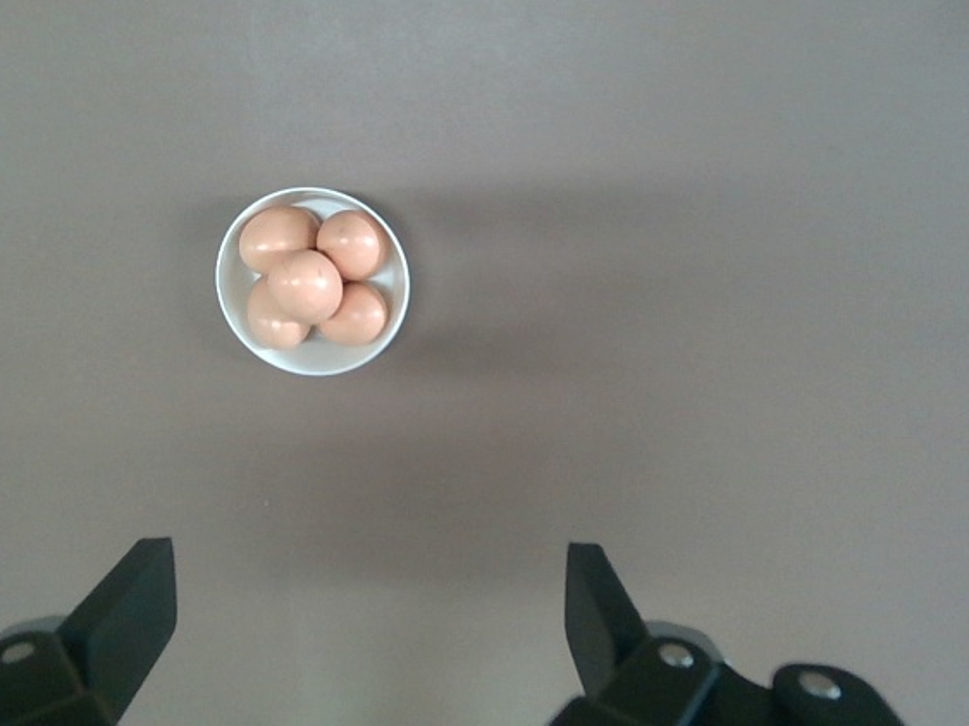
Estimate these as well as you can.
**Question:** If each were laid down on its own shelf, which would need the longer shelf, the bowl at pixel (x=317, y=356) or the egg at pixel (x=277, y=231)?
**Answer:** the bowl

**Question:** If your backpack had only a little room left, which would be easier to squeeze in: the bowl at pixel (x=317, y=356) or the egg at pixel (x=277, y=231)?
**Answer:** the egg

